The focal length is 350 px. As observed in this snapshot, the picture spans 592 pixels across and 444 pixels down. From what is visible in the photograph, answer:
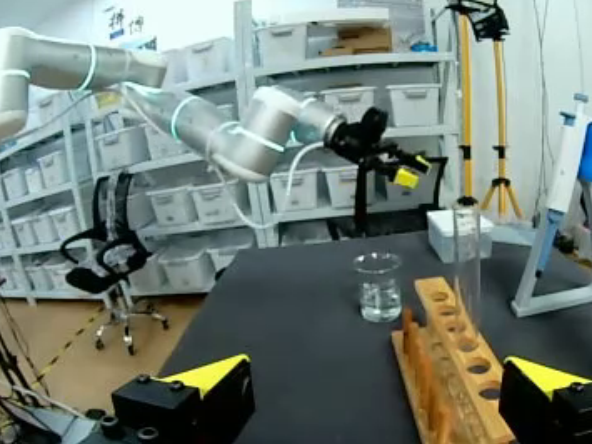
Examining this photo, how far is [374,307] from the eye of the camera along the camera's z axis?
1.522ft

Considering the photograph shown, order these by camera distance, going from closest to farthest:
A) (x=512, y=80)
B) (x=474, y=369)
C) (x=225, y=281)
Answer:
(x=474, y=369), (x=225, y=281), (x=512, y=80)

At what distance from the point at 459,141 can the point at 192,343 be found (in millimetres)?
1749

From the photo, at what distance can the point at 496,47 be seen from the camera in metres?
1.65

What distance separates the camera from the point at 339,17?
1729 millimetres

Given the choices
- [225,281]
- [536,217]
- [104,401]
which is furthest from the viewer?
[536,217]

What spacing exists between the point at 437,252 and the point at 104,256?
1653mm

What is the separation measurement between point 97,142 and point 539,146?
10.412 feet

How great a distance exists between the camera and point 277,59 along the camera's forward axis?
1797mm

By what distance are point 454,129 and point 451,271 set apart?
1.46 metres

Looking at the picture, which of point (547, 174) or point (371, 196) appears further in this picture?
point (547, 174)

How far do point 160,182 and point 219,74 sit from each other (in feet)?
3.30

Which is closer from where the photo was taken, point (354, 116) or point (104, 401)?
point (104, 401)

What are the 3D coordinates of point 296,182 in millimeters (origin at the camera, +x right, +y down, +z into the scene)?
(-3, -217, 1959)

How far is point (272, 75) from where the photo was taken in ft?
6.43

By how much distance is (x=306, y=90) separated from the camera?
2228mm

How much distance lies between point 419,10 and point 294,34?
0.98m

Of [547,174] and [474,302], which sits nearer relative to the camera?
[474,302]

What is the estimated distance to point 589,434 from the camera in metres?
0.04

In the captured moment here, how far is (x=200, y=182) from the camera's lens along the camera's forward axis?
2.10m

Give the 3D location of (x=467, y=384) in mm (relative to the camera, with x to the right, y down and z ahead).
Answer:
(122, 121, 217)

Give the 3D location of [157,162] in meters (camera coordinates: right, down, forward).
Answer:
(-0.864, -0.360, 2.034)

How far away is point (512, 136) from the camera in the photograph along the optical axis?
2131 mm
